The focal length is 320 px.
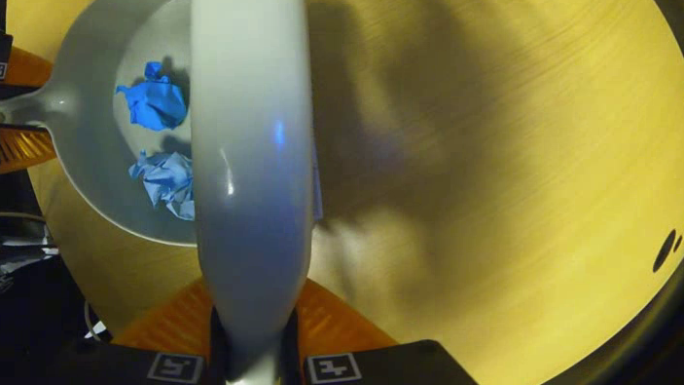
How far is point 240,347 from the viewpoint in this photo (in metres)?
0.098

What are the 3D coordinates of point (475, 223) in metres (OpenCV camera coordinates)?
(0.094, 0.027, 0.204)

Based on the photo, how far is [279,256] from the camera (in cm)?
8.9

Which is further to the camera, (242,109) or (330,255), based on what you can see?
(330,255)

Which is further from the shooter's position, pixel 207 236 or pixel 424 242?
pixel 424 242

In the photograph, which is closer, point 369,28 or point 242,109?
point 242,109

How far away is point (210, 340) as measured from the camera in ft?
0.281

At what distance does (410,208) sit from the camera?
0.666ft

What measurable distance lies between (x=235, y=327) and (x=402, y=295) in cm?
15.6

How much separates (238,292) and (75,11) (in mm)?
341

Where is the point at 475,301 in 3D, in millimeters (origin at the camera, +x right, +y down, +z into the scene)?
(114, 102, 224)

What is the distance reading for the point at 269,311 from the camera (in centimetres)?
9.4

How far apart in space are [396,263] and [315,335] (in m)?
0.124

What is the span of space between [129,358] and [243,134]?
3.13 inches

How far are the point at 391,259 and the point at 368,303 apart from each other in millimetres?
45

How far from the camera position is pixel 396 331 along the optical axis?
0.769ft

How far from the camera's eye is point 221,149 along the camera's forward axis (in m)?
0.077

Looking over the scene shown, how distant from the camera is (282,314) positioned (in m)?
0.097

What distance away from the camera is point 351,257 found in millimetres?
215

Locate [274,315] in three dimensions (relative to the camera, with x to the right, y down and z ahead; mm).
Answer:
(-19, 47, 96)

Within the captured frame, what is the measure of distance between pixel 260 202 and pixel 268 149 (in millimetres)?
16
